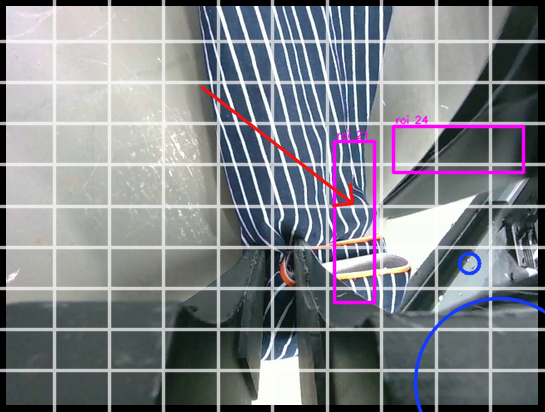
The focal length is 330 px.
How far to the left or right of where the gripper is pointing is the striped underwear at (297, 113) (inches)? right: 0.3
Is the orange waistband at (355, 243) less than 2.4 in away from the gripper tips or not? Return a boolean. true
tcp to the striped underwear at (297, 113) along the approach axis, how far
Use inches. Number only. 1.5
